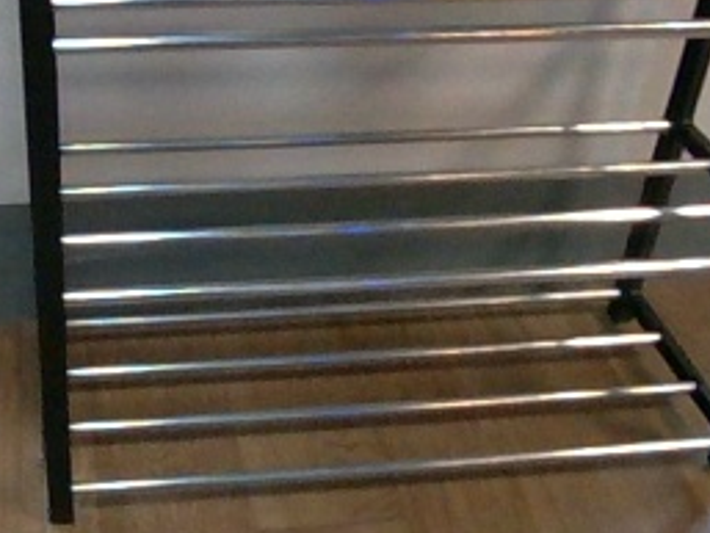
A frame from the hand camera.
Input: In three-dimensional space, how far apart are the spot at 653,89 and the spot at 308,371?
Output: 0.394 m
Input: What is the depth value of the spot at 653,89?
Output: 1.001 m
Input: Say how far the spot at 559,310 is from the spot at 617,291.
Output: 0.050 m
